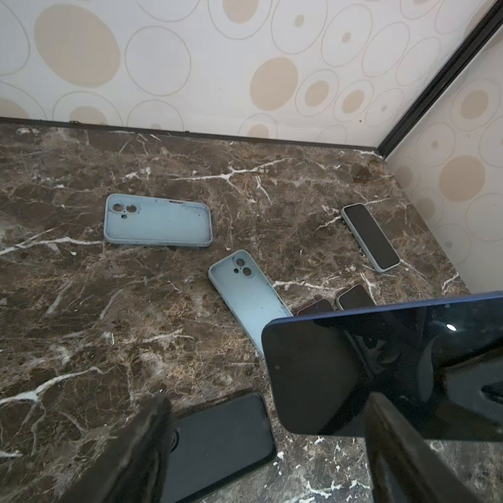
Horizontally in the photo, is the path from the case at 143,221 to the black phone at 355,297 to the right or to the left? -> Right.
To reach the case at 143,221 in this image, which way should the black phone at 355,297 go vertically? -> Up.
